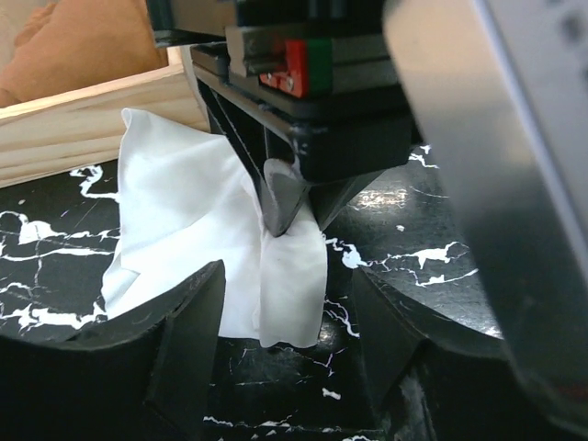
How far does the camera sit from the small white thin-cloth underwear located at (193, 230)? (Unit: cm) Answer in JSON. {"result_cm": 18.1}
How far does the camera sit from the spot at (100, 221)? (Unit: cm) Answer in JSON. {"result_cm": 19.7}
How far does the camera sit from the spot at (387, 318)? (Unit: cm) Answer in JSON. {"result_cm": 9.8}
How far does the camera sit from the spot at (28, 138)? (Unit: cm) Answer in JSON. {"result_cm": 18.0}
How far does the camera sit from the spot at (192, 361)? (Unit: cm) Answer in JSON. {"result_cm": 9.9}
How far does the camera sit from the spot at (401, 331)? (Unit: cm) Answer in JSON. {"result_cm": 8.6}
